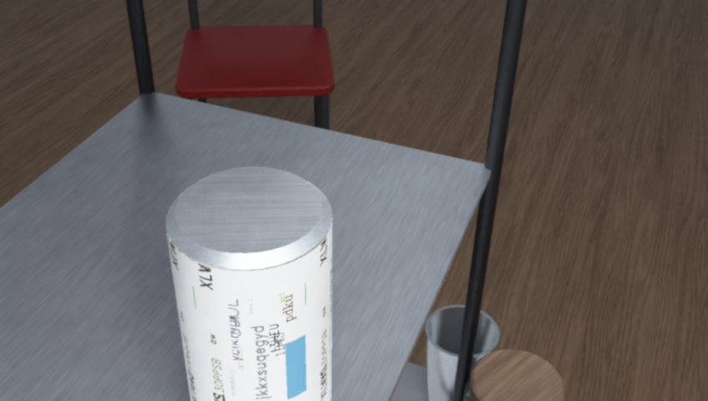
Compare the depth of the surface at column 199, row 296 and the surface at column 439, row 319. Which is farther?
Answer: the surface at column 439, row 319
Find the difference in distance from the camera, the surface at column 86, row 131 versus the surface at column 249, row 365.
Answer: 101.5 inches
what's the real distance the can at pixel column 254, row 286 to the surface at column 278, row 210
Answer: 1.3 inches
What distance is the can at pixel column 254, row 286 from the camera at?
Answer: 12.1 inches
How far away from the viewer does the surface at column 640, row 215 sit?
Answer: 101.4 inches
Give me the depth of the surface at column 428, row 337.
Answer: 29.0 inches
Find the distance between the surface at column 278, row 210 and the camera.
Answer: 12.8 inches
